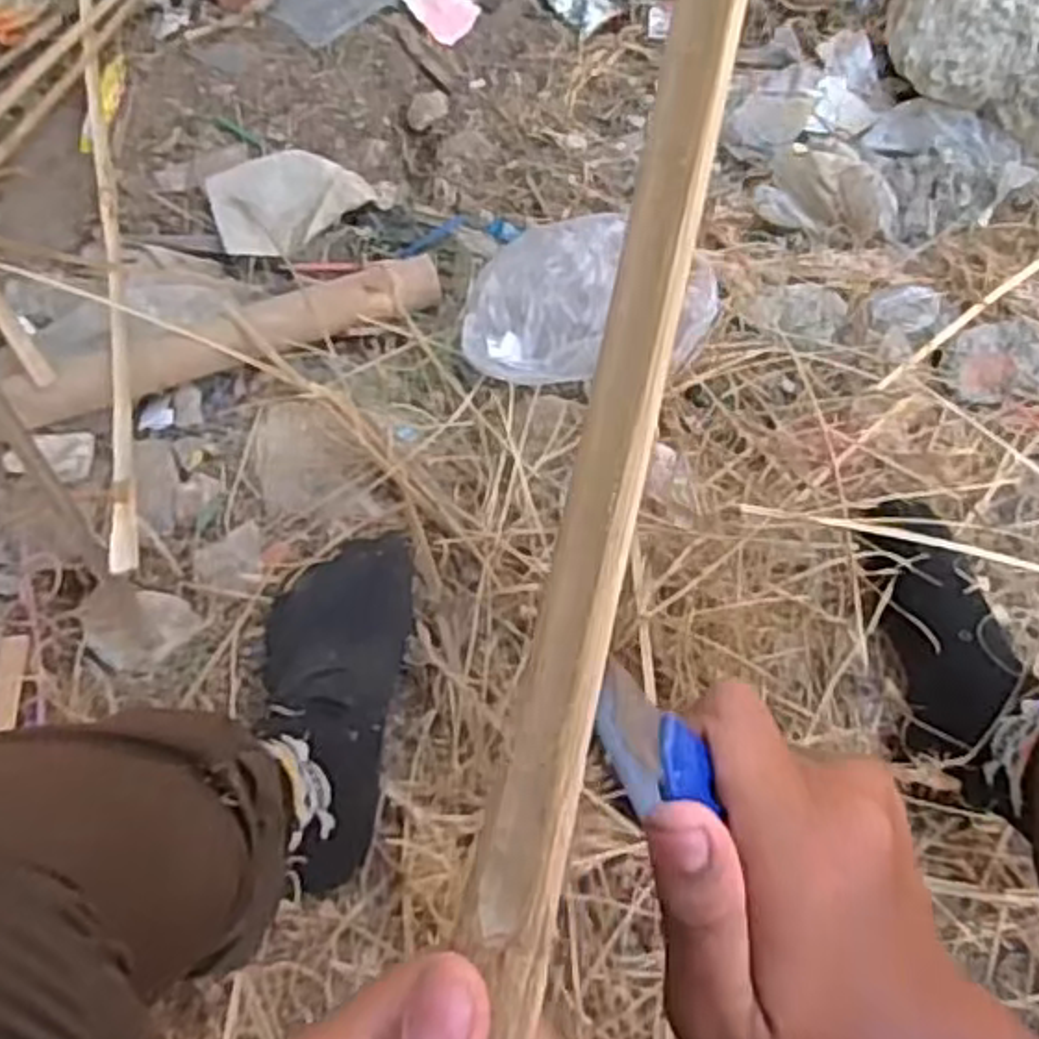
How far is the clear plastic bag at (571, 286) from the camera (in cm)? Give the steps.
Edge pixels: (458, 333), (718, 287)
True size ≈ 22.8 cm
Size in the image = √((718 − 458)² + (333 − 287)²) = 264 px
Focal length ≈ 1040 px
Distance from the camera = focal length × true size ÷ size in the image = 1040 × 22.8 ÷ 264 = 89.8 cm
